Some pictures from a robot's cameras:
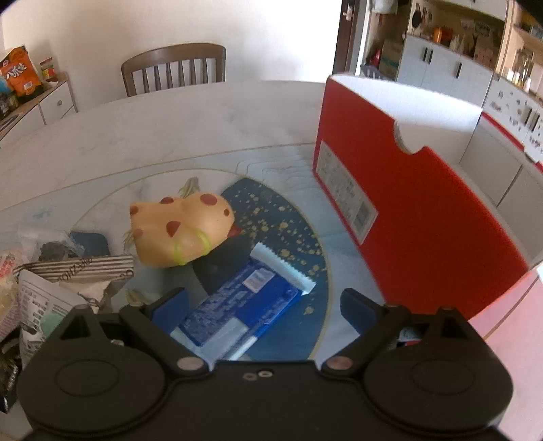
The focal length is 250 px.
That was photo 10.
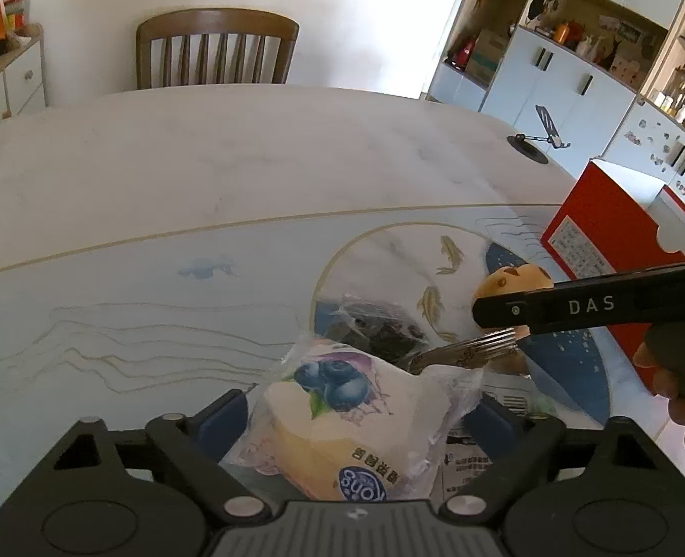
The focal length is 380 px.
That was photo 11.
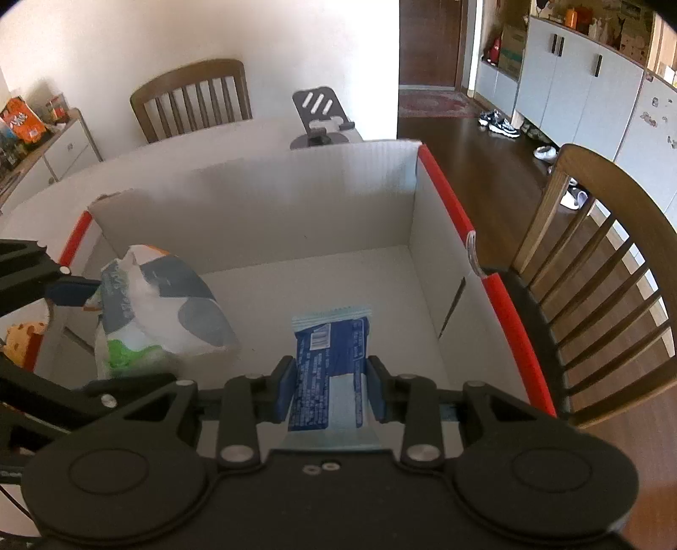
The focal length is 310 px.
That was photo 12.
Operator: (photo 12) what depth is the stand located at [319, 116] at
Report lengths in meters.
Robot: 0.356 m
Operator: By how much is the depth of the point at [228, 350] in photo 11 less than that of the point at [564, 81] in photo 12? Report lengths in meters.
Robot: 0.986 m
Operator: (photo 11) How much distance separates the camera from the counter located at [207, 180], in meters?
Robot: 0.303 m
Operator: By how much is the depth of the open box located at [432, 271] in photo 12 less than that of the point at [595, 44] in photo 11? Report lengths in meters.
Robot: 1.517 m
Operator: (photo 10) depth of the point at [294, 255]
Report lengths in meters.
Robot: 0.197 m
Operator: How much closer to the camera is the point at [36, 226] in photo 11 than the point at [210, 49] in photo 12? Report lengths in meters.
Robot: 0.584 m
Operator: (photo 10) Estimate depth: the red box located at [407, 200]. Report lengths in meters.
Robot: 0.135 m
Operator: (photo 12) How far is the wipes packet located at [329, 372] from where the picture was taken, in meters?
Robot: 0.128 m
